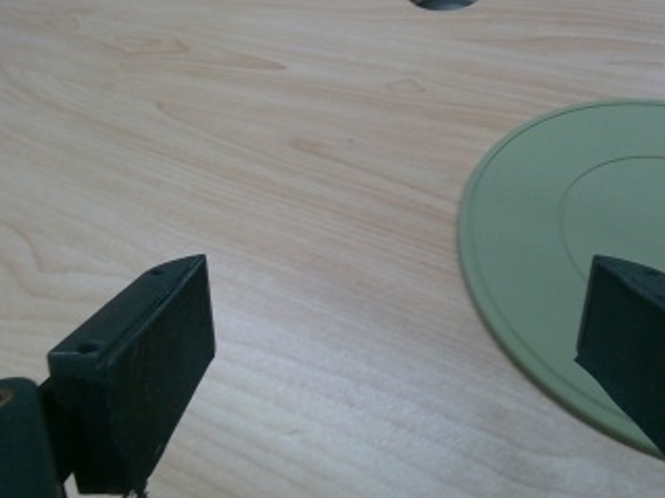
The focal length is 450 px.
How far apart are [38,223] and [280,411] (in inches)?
6.11

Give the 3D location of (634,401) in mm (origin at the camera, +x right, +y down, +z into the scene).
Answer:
(54, 27, 78)

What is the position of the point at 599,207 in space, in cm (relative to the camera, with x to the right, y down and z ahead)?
(10.6, -1.7, 17.4)

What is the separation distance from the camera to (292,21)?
0.290 meters

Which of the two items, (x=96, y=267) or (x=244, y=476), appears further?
(x=96, y=267)

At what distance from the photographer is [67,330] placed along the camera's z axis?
18.8 centimetres

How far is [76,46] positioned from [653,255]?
0.355 meters

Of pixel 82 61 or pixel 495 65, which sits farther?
pixel 82 61

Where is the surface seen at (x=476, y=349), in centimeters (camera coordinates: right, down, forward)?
(5.1, 3.5, 15.7)

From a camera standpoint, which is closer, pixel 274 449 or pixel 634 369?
pixel 634 369

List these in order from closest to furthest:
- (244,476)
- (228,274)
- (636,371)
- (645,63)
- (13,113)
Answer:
(636,371), (244,476), (228,274), (645,63), (13,113)

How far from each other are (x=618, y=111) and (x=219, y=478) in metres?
0.225

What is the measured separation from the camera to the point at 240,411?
0.158 metres

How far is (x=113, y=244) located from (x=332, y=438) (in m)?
0.132

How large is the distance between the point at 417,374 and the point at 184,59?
23.9 centimetres

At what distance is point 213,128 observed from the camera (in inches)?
9.59

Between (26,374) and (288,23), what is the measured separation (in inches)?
9.40

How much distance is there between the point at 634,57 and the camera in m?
0.226

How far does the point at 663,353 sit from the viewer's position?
71mm

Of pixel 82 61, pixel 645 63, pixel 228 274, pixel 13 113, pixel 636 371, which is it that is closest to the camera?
pixel 636 371

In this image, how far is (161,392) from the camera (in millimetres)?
75

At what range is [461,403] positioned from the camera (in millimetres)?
148

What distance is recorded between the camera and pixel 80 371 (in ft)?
0.201
